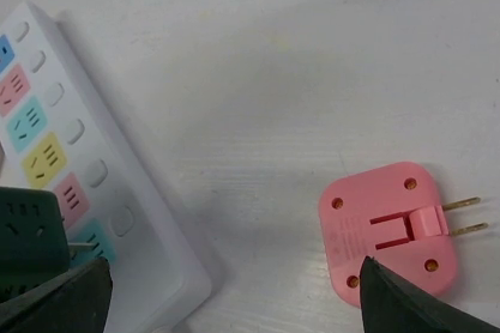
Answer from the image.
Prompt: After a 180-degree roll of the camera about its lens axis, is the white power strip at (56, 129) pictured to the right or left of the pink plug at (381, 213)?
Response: right

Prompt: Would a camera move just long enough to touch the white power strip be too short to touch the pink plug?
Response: no

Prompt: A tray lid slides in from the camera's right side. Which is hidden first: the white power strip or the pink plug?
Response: the pink plug

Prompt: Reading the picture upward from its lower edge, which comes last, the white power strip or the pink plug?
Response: the white power strip

